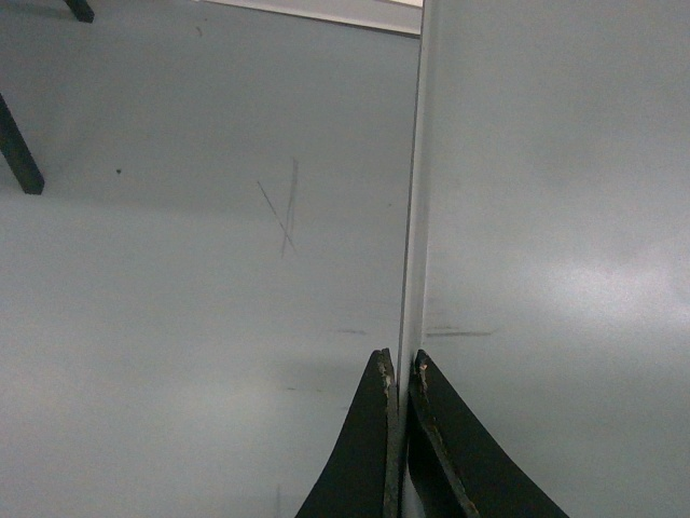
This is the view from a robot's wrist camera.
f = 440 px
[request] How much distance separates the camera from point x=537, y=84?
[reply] around 127 millimetres
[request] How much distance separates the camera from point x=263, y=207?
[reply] around 1065 millimetres
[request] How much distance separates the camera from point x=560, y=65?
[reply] around 129 millimetres
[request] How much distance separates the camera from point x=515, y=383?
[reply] around 109 millimetres
